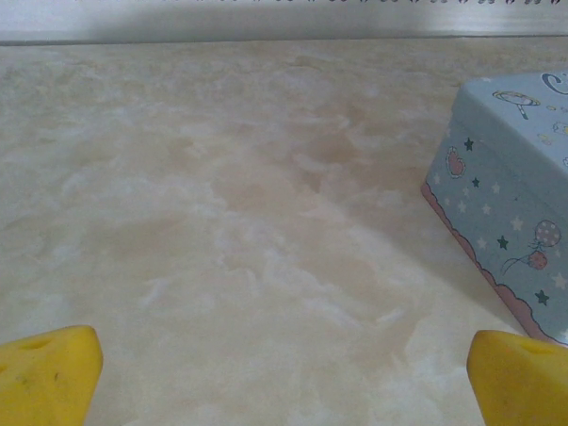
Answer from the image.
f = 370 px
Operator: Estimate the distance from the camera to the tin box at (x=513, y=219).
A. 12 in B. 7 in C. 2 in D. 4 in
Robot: B. 7 in
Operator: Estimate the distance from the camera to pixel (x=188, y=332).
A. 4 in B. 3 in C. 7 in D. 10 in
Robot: C. 7 in
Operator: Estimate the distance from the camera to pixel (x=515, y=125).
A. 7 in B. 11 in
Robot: A. 7 in
